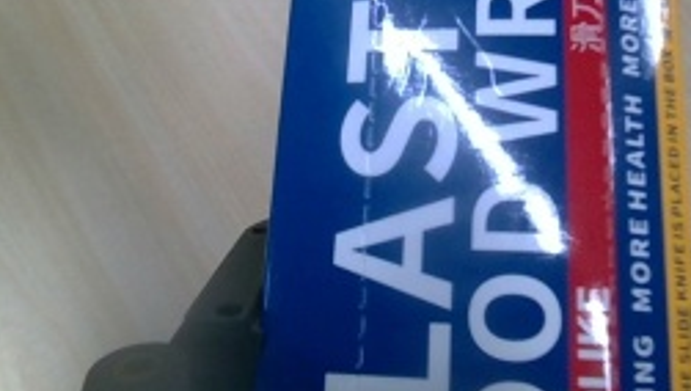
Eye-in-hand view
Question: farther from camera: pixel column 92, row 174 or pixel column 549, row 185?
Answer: pixel column 92, row 174

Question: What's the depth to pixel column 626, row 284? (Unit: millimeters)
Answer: 59 mm

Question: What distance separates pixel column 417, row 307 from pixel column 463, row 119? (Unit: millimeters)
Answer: 21 mm

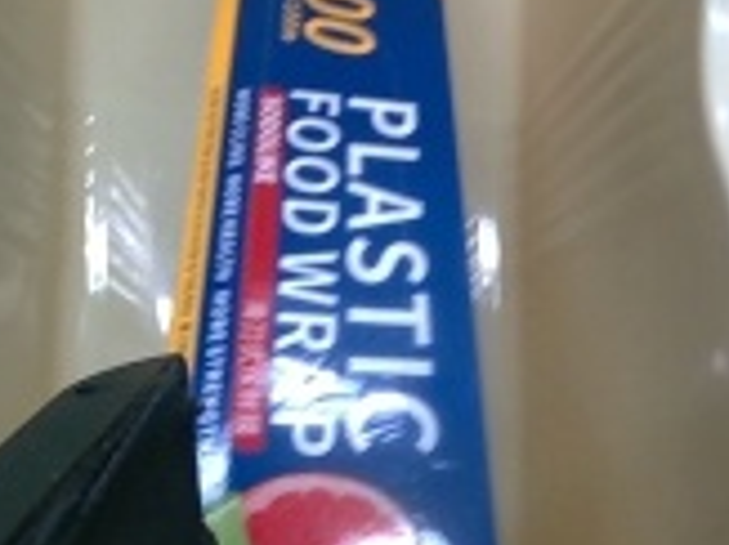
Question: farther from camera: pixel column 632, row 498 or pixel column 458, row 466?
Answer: pixel column 632, row 498

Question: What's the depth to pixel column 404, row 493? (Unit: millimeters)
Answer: 168 mm

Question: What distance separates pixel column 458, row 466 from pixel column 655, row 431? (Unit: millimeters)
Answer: 45 mm

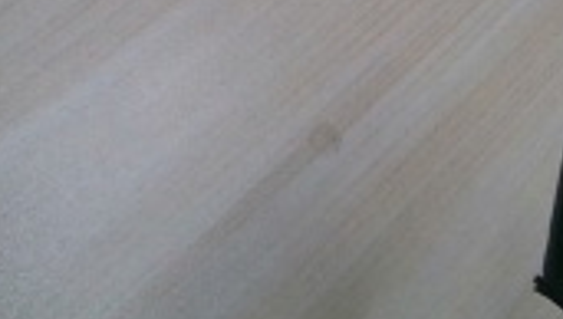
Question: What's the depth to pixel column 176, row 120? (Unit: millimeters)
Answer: 129 mm

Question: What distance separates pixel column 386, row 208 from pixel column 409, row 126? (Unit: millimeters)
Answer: 18 mm

